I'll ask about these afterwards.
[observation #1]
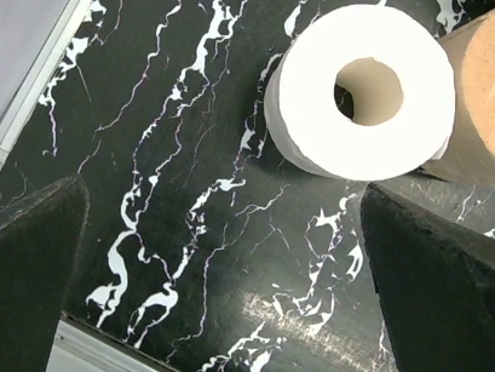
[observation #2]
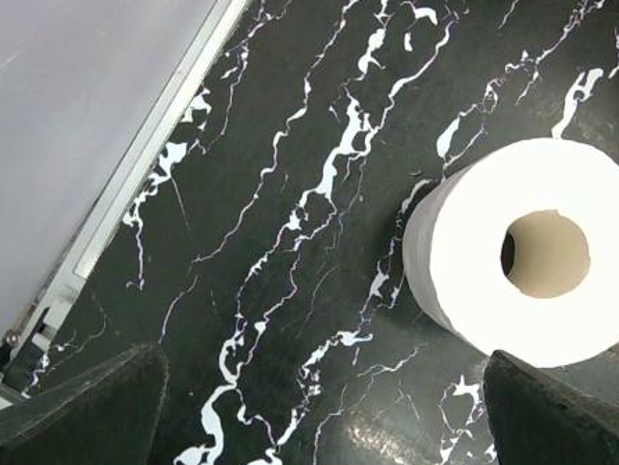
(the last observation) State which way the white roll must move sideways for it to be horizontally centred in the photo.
Left

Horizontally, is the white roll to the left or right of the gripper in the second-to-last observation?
Right

